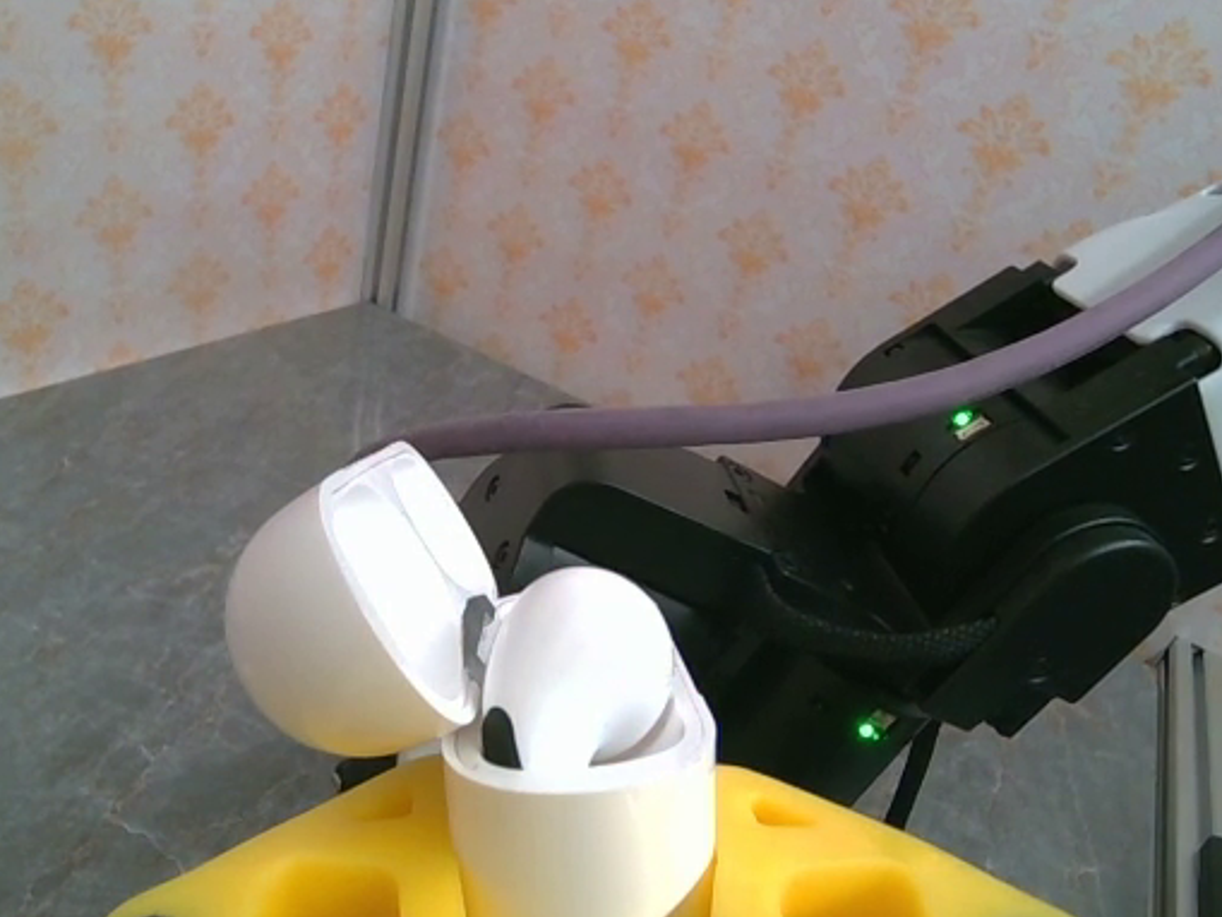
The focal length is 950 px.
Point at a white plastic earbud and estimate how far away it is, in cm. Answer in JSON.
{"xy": [579, 658], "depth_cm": 7.5}
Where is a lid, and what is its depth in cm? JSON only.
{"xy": [351, 594], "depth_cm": 8.1}
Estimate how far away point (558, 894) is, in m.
0.067
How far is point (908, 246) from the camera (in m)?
0.676
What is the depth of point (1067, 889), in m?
0.442
